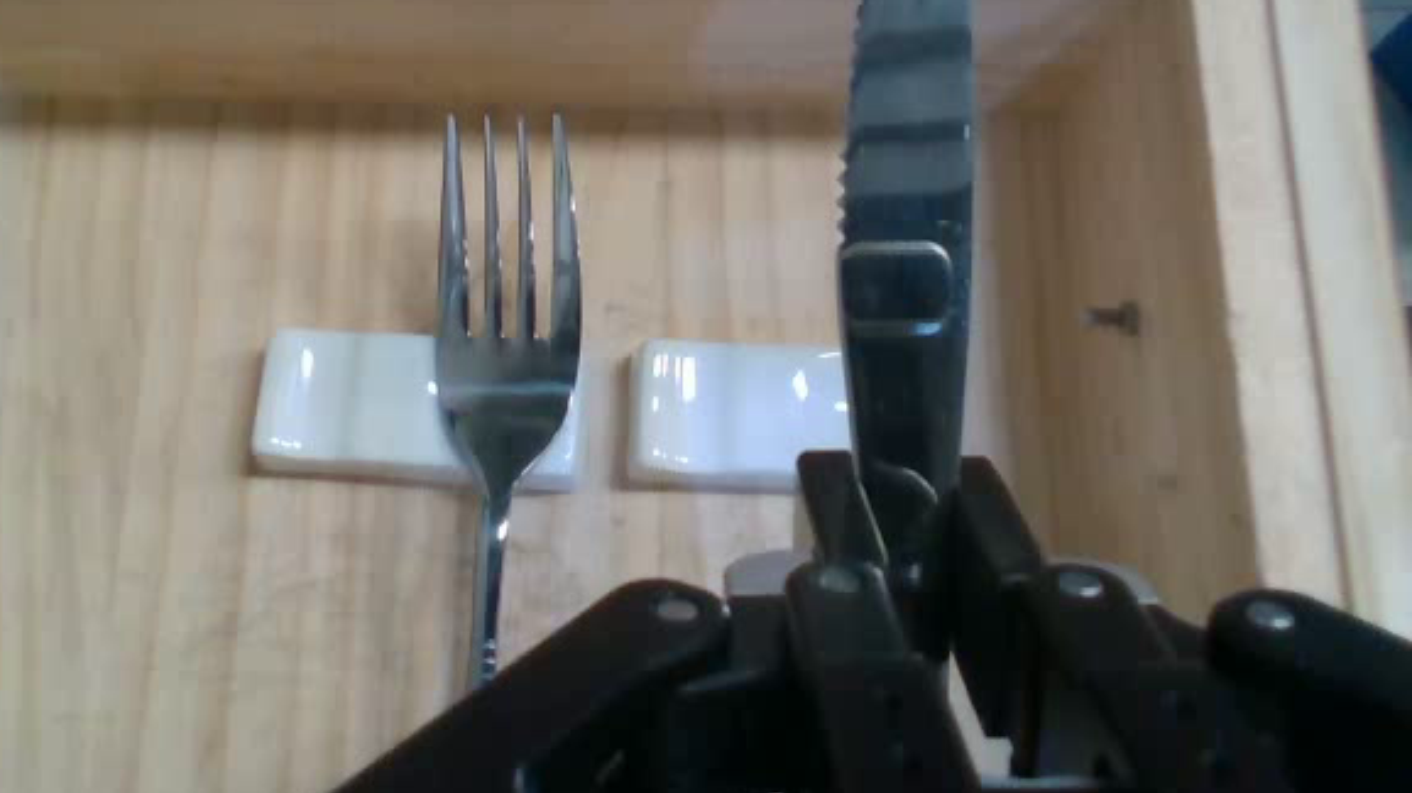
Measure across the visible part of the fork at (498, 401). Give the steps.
True size ≈ 2.9 cm
Edges: (439, 401), (568, 401)
Size in pixels = 568 − 439 = 129 px
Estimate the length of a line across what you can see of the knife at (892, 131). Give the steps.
True size ≈ 1.4 cm
Edges: (848, 130), (973, 133)
Size in pixels = √((973 − 848)² + (133 − 130)²) = 125 px
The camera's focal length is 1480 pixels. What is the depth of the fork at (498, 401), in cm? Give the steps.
Distance from the camera = focal length × true size ÷ size in pixels = 1480 × 2.9 ÷ 129 = 33.3 cm
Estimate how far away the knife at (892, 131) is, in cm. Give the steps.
Distance from the camera = focal length × true size ÷ size in pixels = 1480 × 1.4 ÷ 125 = 16.6 cm
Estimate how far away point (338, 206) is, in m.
0.36
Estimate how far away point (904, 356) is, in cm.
17.1
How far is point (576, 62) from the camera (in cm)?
34.6
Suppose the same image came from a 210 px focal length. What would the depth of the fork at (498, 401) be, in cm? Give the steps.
Distance from the camera = focal length × true size ÷ size in pixels = 210 × 2.9 ÷ 129 = 4.7 cm
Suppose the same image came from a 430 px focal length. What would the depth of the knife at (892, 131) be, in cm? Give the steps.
Distance from the camera = focal length × true size ÷ size in pixels = 430 × 1.4 ÷ 125 = 4.8 cm
